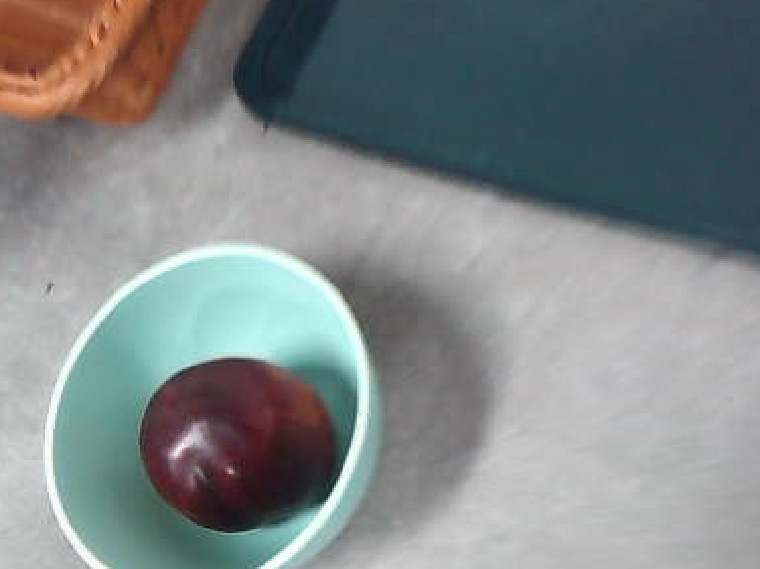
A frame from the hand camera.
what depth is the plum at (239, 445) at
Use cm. 27.8 cm
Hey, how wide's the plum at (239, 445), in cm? 6.4 cm
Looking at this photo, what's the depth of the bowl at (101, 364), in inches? 12.5 in
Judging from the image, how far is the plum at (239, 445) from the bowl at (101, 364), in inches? 2.8 in
